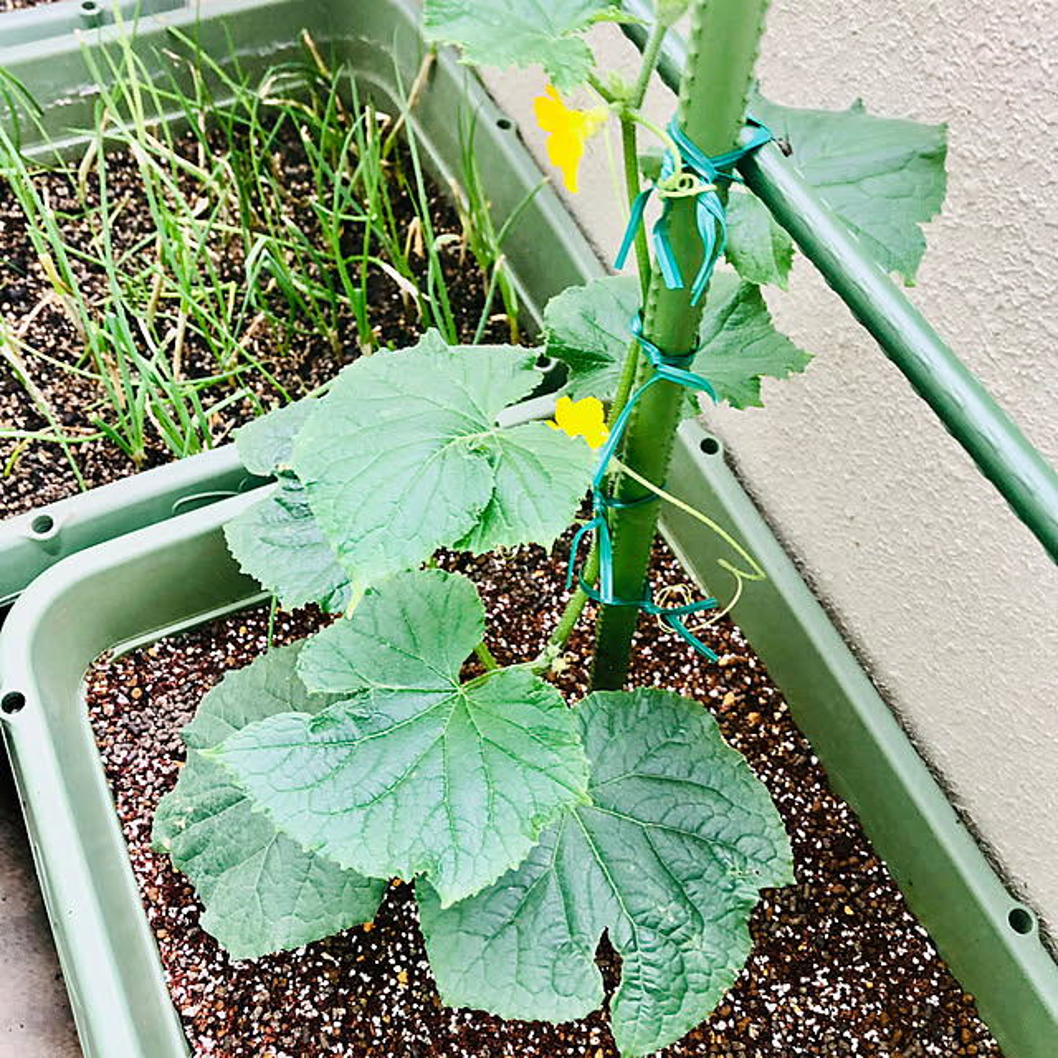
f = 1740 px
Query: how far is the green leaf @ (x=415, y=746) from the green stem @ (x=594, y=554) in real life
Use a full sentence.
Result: Measured point to point, the green stem @ (x=594, y=554) and the green leaf @ (x=415, y=746) are 12.1 cm apart.
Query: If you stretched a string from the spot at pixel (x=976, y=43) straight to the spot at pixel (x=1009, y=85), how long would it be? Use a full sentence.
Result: The actual distance between the spot at pixel (x=976, y=43) and the spot at pixel (x=1009, y=85) is close to 2.3 cm.
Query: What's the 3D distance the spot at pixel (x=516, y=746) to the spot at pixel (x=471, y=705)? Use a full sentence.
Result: The vector from the spot at pixel (x=516, y=746) to the spot at pixel (x=471, y=705) has a length of 3.0 cm.
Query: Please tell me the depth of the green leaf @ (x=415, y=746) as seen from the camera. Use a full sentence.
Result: From the viewpoint of this photo, the green leaf @ (x=415, y=746) is 66.3 cm away.
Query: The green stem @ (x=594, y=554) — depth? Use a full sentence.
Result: The camera depth at the green stem @ (x=594, y=554) is 72.9 cm.
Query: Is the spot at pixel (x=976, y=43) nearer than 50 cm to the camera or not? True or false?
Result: False
